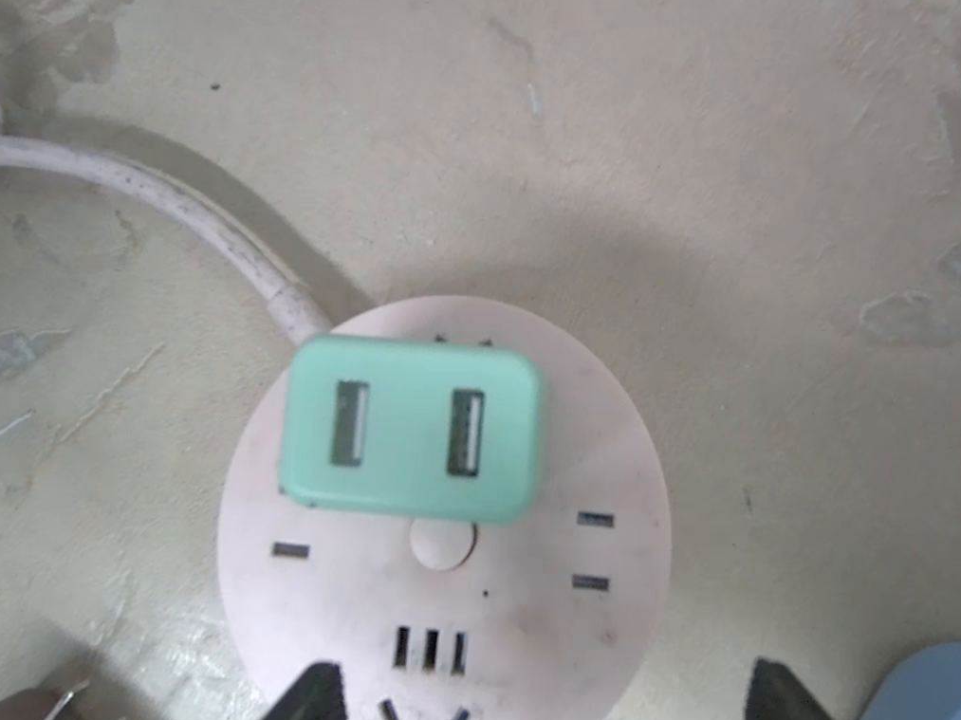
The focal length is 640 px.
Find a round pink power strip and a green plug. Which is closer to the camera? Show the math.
Round pink power strip: at (485, 628), depth ≈ 13.9 cm
Green plug: at (415, 422), depth ≈ 9.9 cm
Depths: 9.9 < 13.9
Answer: green plug
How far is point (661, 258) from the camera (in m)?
0.18
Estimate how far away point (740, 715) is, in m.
0.16
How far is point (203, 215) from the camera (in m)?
0.16
